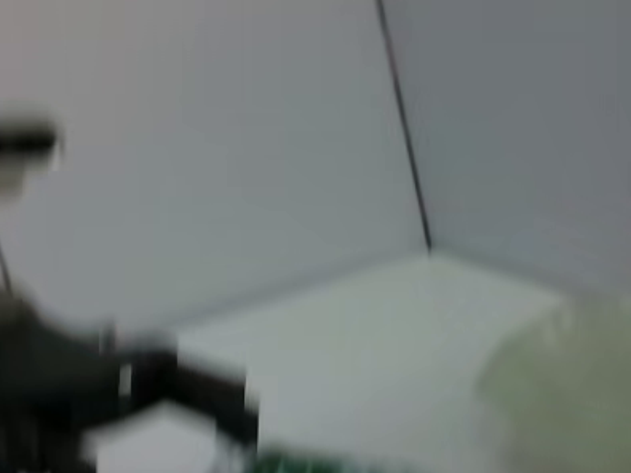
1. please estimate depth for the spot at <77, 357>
Roughly 0.425 m.
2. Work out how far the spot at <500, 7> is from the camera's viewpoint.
Roughly 0.755 m.
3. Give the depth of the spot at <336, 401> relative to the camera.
Roughly 0.673 m.
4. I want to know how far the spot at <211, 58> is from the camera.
Roughly 0.891 m.
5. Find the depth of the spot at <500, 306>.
Roughly 0.793 m.
